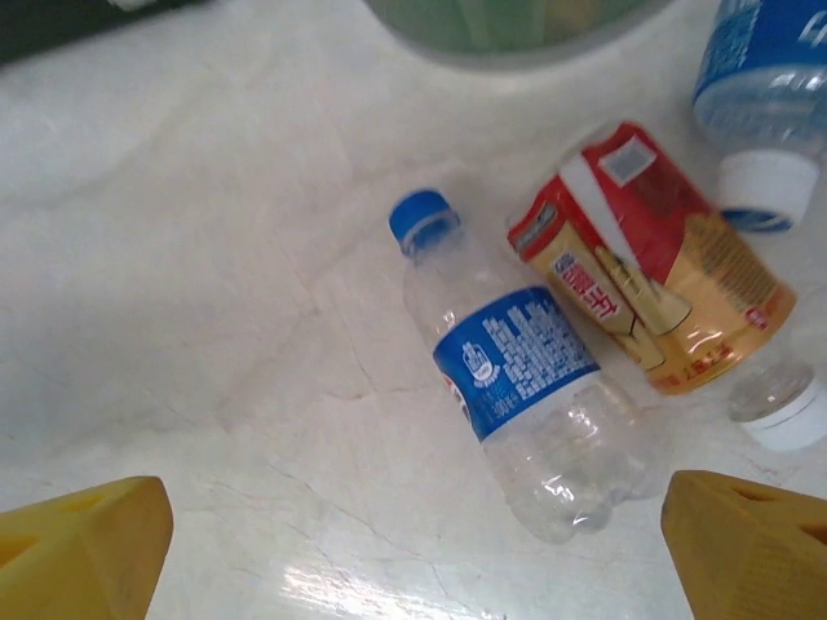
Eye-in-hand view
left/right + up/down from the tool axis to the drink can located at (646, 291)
The end effector points straight at the drink can located at (646, 291) after shifting 80 millimeters right and 2 millimeters up.
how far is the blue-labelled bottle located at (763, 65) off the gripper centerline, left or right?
The lateral offset of the blue-labelled bottle located at (763, 65) from the gripper fingertips is 118 millimeters right.
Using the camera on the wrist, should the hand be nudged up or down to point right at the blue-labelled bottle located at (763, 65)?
Aiming the end effector at the blue-labelled bottle located at (763, 65) requires, in the camera image, a move up.
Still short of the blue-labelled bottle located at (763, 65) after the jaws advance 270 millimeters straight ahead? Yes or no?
no
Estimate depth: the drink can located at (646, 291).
The distance between the lens and the drink can located at (646, 291) is 173 millimeters.
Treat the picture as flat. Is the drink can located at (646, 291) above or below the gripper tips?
The drink can located at (646, 291) appears above the gripper tips in the picture.
